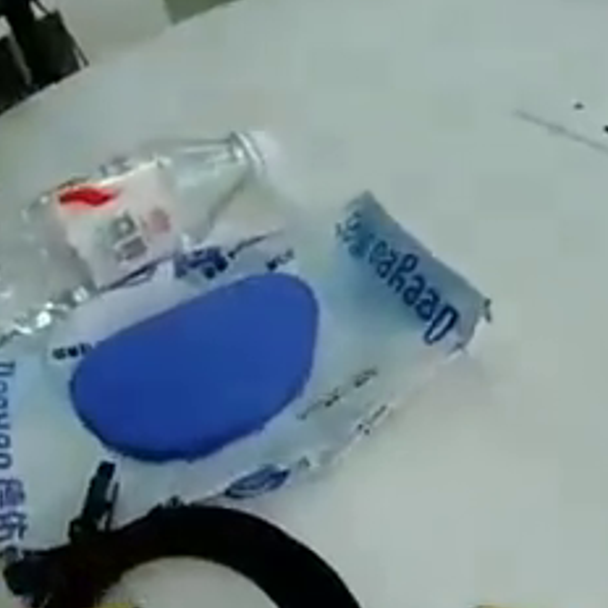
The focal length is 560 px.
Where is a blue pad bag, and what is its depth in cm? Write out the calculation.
Position in the image: (203, 370)
Endpoints: (87, 426), (317, 324)
Span in pixels = √((317 - 87)² + (426 - 324)²) = 252 px
True span ≈ 10.1 cm
Distance from the camera = focal length × true span / span in pixels = 560 × 10.1 / 252 = 22.4 cm
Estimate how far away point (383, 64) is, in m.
0.39
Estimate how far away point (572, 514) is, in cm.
16.4
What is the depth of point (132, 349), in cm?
23.0
